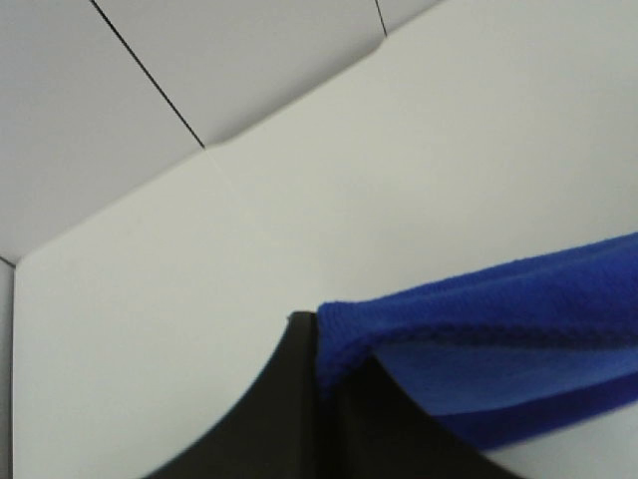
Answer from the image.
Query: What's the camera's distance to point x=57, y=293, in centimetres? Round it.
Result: 79cm
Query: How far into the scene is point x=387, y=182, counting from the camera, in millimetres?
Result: 689mm
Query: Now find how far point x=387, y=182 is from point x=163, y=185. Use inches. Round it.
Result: 16in
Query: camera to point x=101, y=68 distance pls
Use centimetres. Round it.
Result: 74cm
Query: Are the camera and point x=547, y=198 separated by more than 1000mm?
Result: no
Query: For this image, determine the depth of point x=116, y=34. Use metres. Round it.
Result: 0.72m
